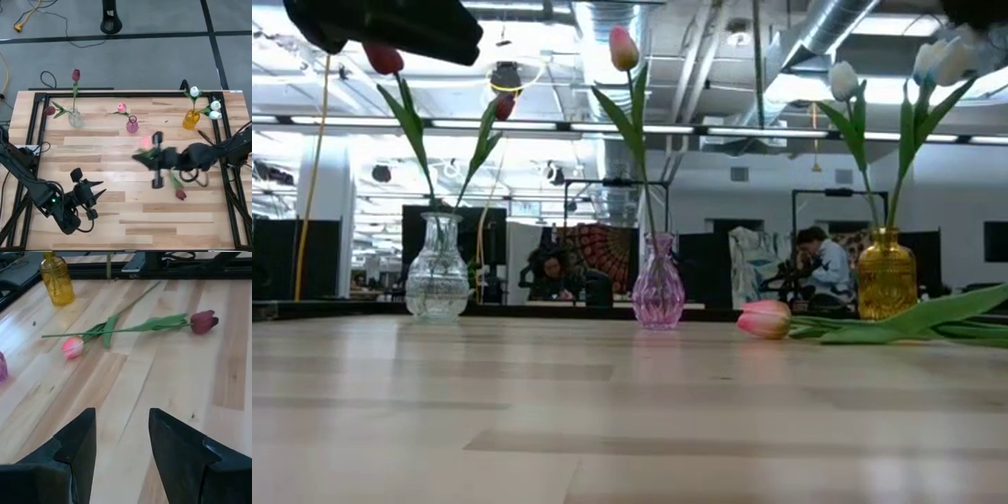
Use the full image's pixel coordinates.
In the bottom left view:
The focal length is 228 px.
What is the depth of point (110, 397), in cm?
33.6
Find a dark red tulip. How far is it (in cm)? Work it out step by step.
Location: (203, 320)
Endpoints: (191, 326), (218, 318)
Size in pixels = sqrt((218 - 191)^2 + (326 - 318)^2) = 28 px
True size: about 4.6 cm
Distance from the camera = focal length * true size / size in pixels = 228 * 4.6 / 28 = 37.5 cm
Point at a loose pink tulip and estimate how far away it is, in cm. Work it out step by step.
Location: (73, 346)
Endpoints: (68, 337), (77, 355)
Size in pixels = sqrt((77 - 68)^2 + (355 - 337)^2) = 20 px
True size: about 3.6 cm
Distance from the camera = focal length * true size / size in pixels = 228 * 3.6 / 20 = 41.0 cm
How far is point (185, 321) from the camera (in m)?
0.410
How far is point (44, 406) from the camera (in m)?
0.346
